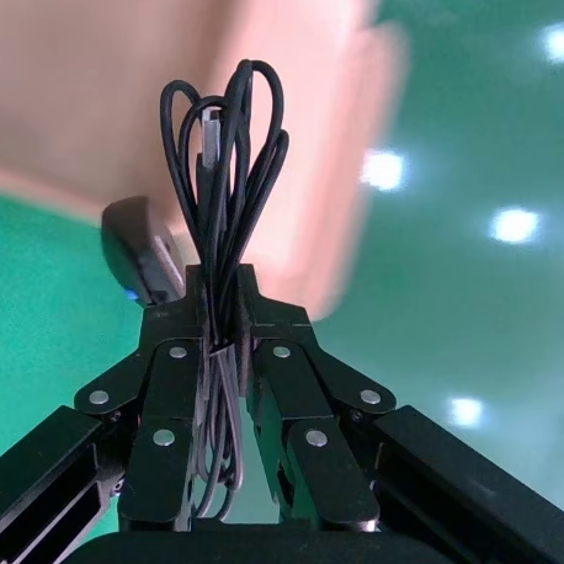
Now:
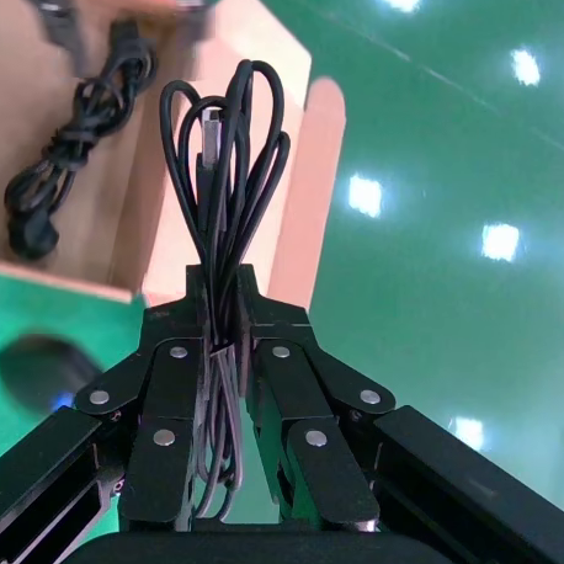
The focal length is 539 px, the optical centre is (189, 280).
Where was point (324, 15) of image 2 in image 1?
out of view
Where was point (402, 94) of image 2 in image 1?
[439, 62]
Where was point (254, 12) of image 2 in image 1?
out of view
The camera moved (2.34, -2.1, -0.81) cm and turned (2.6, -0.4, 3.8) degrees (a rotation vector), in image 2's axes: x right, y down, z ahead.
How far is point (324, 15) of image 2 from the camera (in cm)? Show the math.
Match in image 1: out of view, so can't triangulate
Depth by eye ≈ 55.2 cm
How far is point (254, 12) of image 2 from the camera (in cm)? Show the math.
Match in image 1: out of view, so can't triangulate
Depth by eye ≈ 49.0 cm
